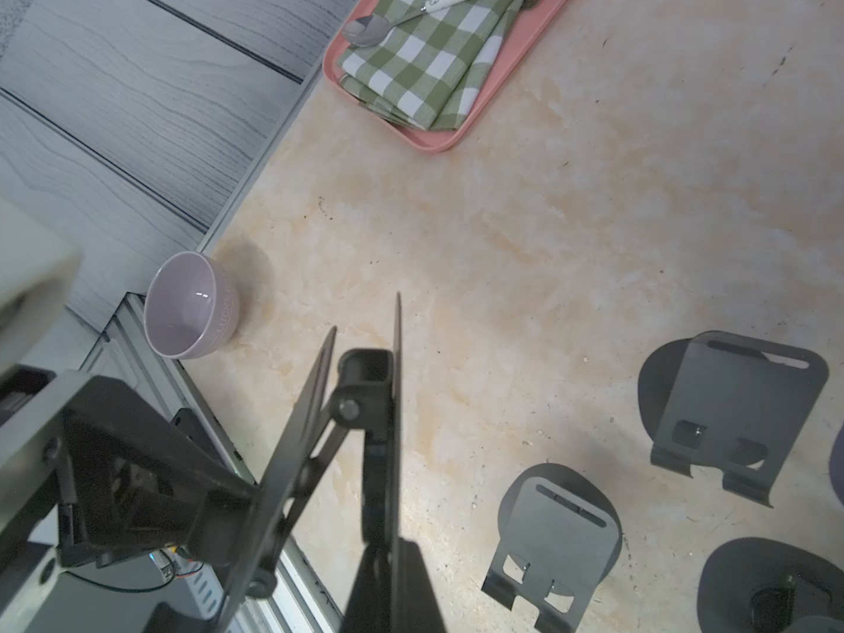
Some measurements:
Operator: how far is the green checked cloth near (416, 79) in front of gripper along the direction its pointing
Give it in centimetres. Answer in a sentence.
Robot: Only counting the approach direction, the green checked cloth near (416, 79) is forward of the fingertip plane by 39.9cm.
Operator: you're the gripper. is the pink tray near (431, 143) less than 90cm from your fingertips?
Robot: yes
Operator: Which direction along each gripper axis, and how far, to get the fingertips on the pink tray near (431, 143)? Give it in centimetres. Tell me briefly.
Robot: Shift 3.4cm to the right, 6.3cm up and 37.1cm forward.
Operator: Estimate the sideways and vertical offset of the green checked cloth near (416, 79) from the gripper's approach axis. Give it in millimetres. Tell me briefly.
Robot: It's 18mm to the right and 117mm up.
